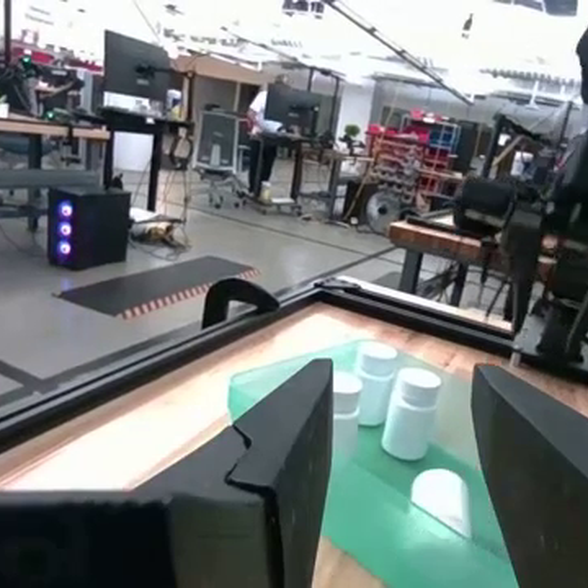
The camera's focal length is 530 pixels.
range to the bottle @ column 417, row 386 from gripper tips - 34.5 centimeters
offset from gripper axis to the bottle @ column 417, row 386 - 3.6 centimeters to the right, 16.7 centimeters down
